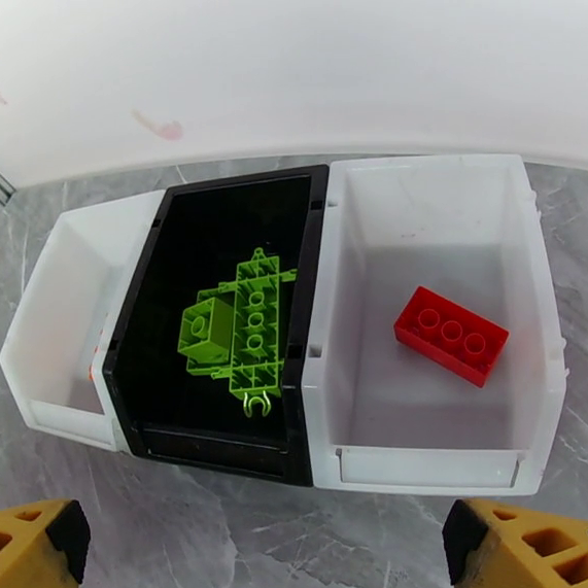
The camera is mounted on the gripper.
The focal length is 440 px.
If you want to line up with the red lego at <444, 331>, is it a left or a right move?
Right.
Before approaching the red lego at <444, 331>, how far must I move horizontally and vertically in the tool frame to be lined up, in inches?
4.1 inches to the right, 1.2 inches down.
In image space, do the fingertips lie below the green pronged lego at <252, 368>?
Yes.
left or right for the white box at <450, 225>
Right.
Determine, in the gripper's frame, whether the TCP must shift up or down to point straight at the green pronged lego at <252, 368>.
Down.
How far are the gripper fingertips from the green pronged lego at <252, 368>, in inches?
6.9 inches.
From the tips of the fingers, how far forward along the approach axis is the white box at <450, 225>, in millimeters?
201 millimeters.
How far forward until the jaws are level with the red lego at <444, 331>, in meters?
0.146 meters.
